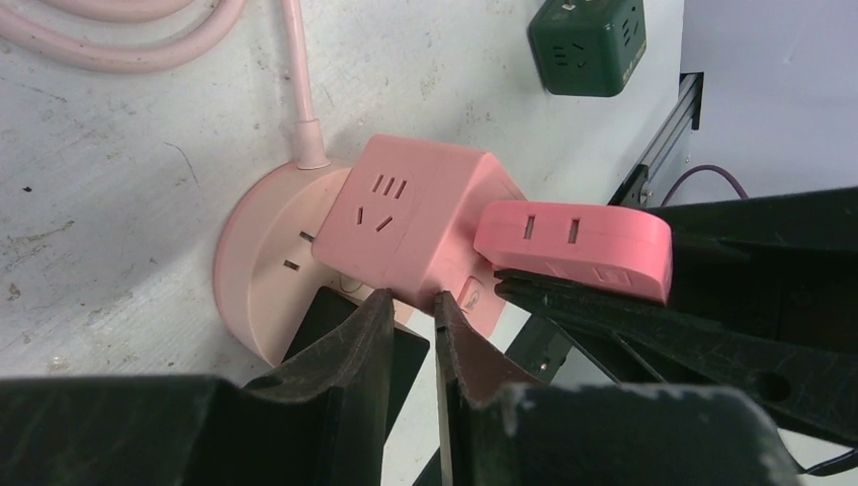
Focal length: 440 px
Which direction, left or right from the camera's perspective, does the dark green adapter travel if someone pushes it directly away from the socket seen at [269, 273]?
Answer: Right.
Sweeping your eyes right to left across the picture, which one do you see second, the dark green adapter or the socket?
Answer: The socket.
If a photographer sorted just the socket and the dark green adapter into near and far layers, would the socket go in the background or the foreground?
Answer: The foreground.
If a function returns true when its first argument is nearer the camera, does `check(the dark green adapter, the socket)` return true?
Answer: No.
